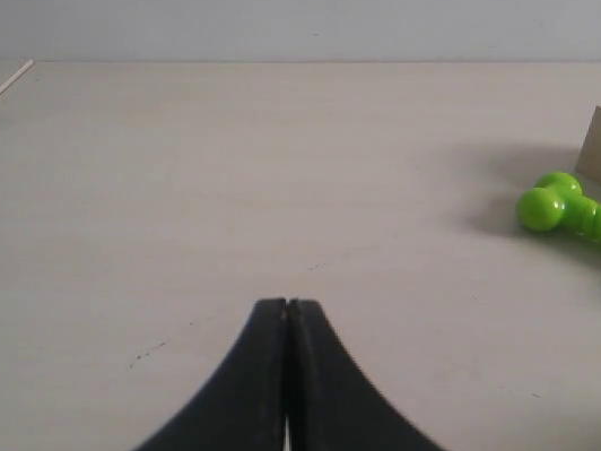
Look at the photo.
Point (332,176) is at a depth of 46.9 cm.
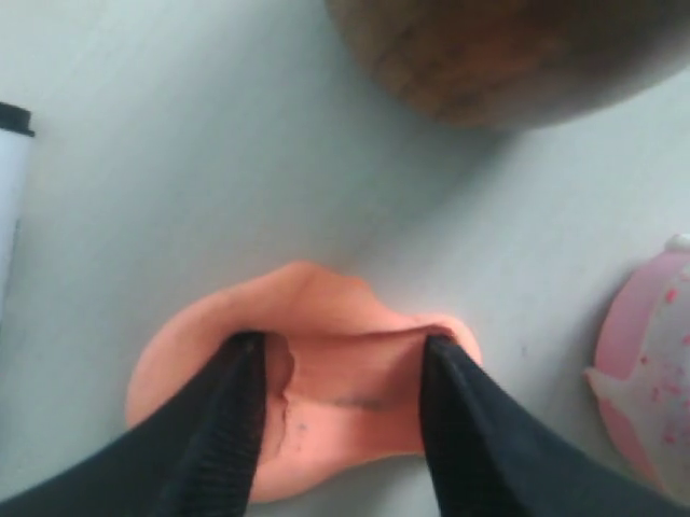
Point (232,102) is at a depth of 11.2 cm.
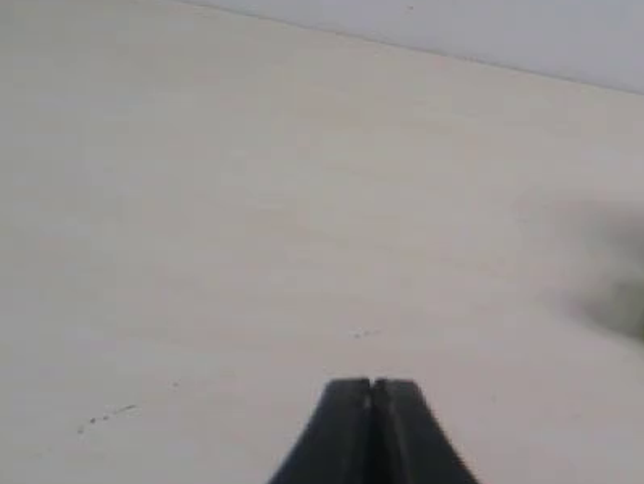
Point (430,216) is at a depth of 46.9 cm.
